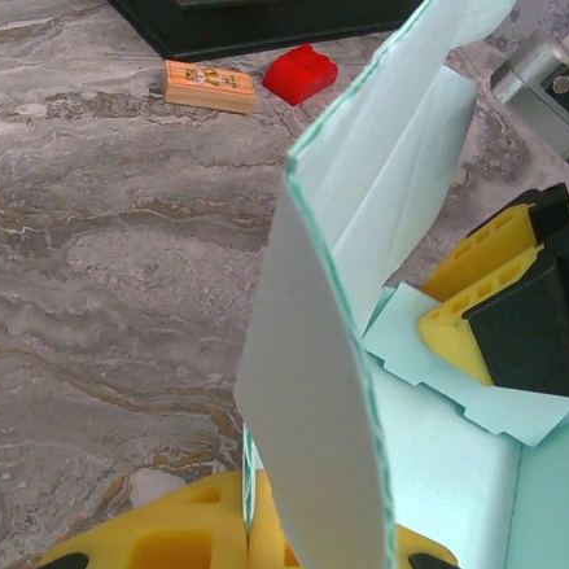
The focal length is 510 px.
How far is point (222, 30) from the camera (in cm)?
37.6
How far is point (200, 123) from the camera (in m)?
0.34
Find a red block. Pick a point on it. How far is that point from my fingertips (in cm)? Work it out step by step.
Where the fingertips would meet: at (245, 503), depth ≈ 9.3 cm
Red block: at (300, 71), depth ≈ 37.3 cm
Forward = object depth − fingertip depth = 37.3 − 9.3 = 28.0 cm
Right of the fingertips ≈ 4.4 cm
Down from the fingertips ≈ -21.2 cm
Total distance = √(forward² + right² + down²) = √(28.0² + 4.4² + (-21.2)²) = 35.4 cm
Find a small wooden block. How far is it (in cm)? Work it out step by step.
Location: (193, 84)
Edges: (166, 81), (253, 93)
Apparent span = √((253 − 166)² + (93 − 81)²) = 88 px
True span ≈ 5.9 cm
Depth = focal length × true span ÷ apparent span = 510 × 5.9 ÷ 88 = 34.2 cm
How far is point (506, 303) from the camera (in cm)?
19.0
